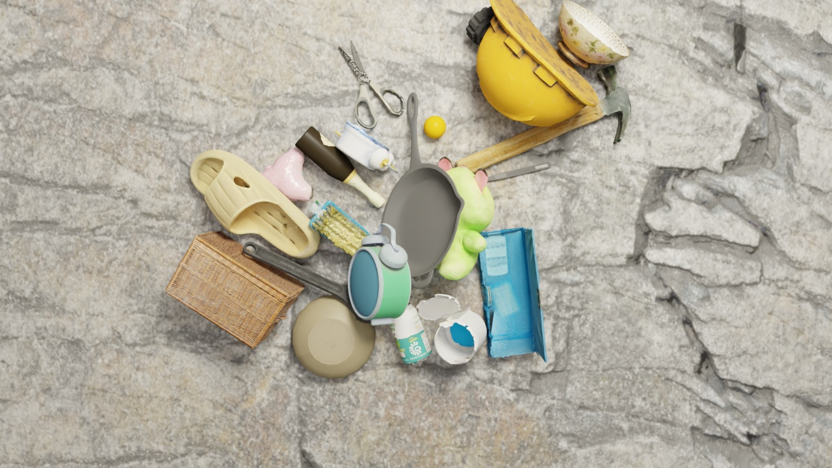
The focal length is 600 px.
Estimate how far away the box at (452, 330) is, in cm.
101.8
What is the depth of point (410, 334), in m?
1.035
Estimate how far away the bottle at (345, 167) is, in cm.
105.0
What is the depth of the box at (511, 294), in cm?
103.8
